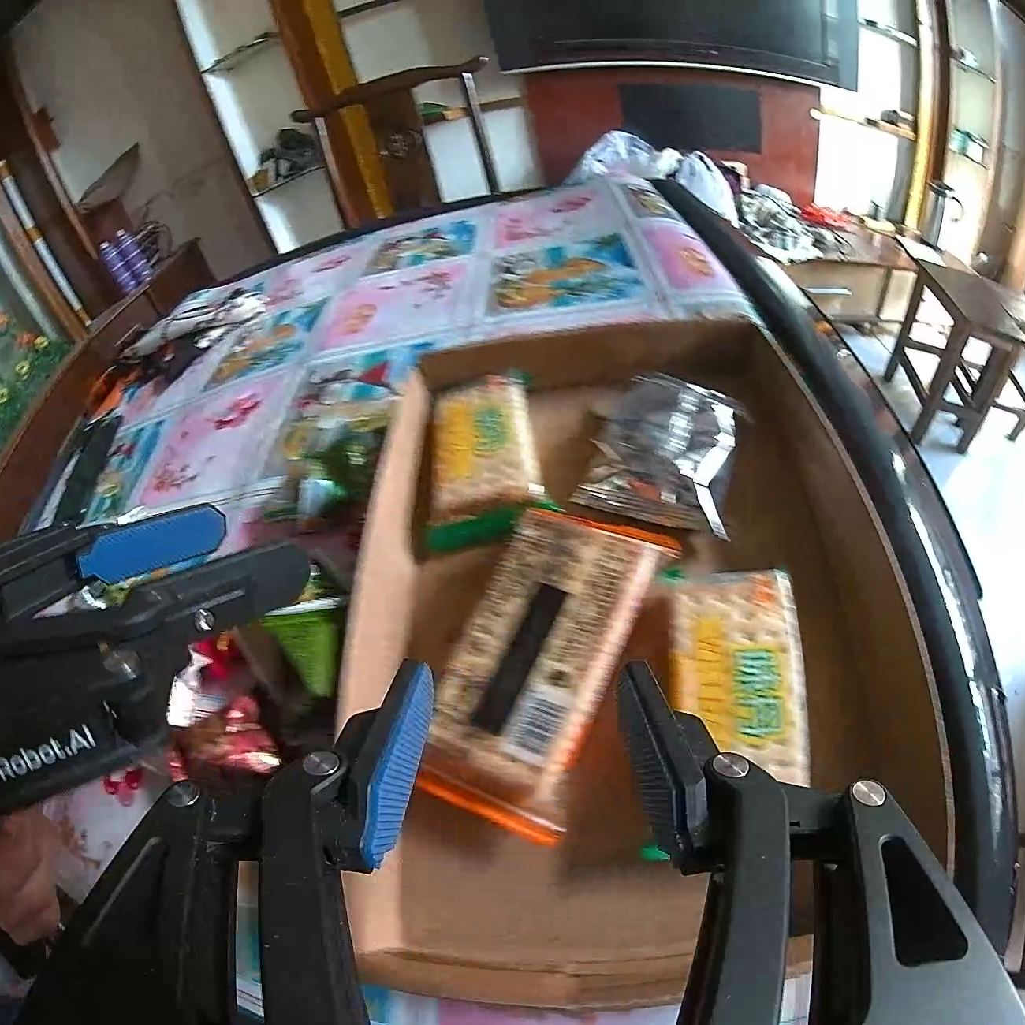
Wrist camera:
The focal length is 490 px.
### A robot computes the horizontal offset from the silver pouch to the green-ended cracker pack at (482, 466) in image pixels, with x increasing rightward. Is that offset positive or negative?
Negative.

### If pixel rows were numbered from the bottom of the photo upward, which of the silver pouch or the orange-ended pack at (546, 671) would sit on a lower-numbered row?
The orange-ended pack.

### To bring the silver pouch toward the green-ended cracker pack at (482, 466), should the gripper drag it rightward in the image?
No.

